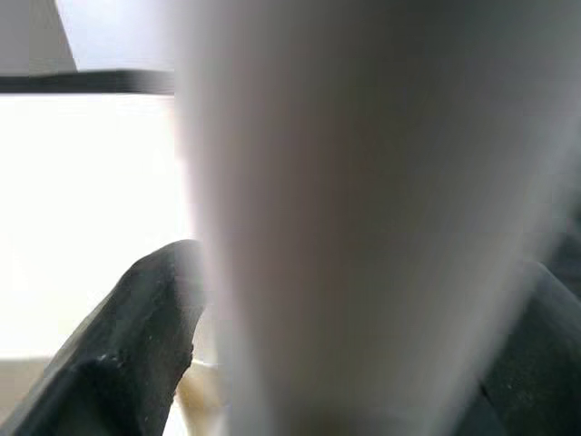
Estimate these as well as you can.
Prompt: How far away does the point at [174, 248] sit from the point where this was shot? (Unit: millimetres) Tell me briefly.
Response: 75 mm or so.

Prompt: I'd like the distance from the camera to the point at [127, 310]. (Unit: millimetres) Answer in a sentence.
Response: I'd say 62 mm.

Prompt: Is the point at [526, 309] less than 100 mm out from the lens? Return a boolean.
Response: True

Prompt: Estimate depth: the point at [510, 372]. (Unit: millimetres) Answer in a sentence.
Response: That's 69 mm.

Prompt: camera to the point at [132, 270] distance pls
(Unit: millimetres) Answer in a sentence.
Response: It's 73 mm away.

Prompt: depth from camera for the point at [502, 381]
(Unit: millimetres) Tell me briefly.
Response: 71 mm from the camera.

